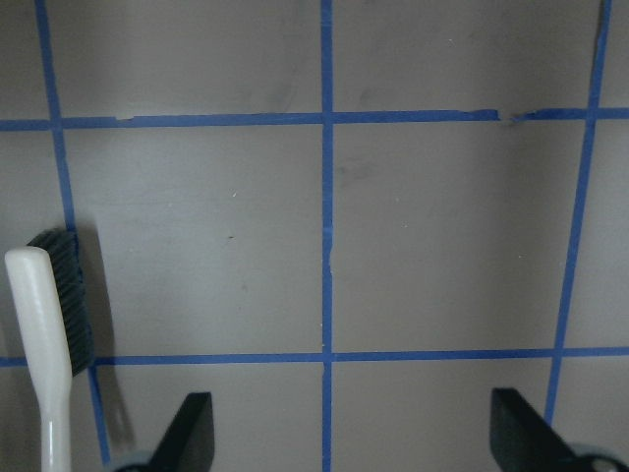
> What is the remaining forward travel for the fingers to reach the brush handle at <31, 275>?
The brush handle at <31, 275> is 225 millimeters ahead.
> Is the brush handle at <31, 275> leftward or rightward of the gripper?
I'm going with left.
